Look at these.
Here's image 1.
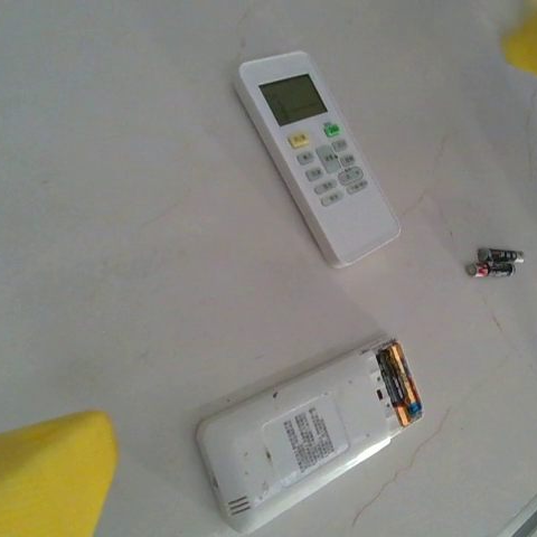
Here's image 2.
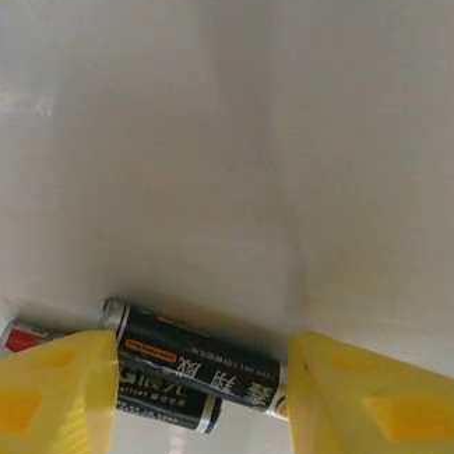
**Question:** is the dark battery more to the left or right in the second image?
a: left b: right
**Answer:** a

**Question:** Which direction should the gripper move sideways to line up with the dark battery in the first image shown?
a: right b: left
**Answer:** a

